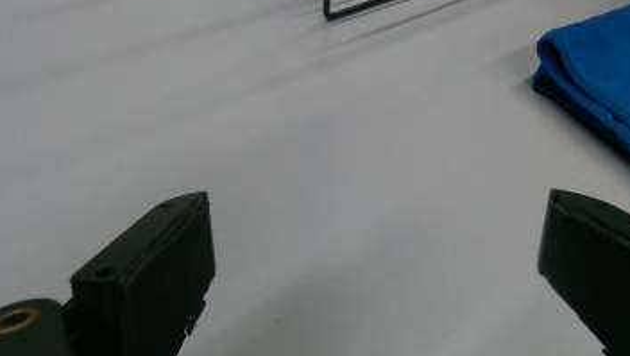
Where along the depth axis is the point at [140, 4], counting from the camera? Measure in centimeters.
24.7 centimeters.

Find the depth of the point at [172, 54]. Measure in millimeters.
218 millimeters.

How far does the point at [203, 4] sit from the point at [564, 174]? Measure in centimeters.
23.1 centimeters.

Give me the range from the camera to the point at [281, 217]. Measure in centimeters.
15.7 centimeters.

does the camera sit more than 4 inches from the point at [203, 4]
Yes.

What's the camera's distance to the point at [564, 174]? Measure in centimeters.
17.8 centimeters.

